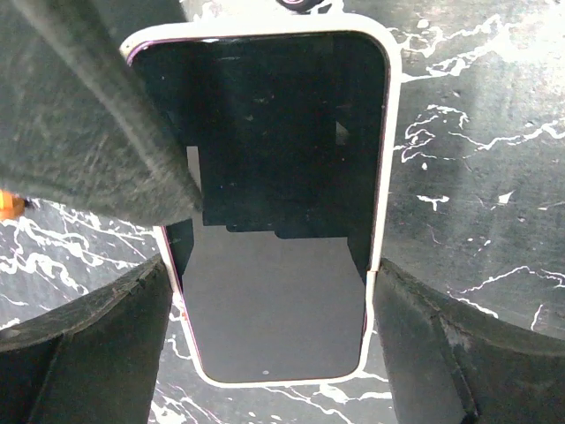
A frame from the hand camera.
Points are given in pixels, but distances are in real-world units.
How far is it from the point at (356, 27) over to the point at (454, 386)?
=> ~0.083m
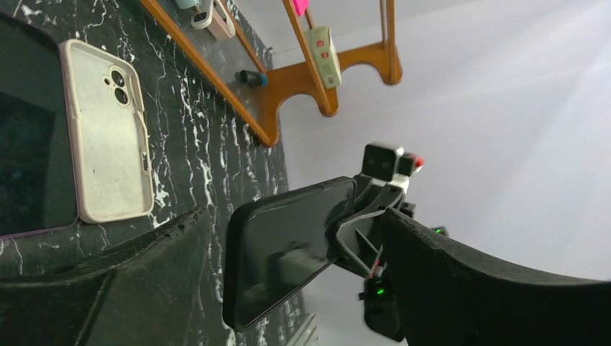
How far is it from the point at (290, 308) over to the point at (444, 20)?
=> ~0.800m
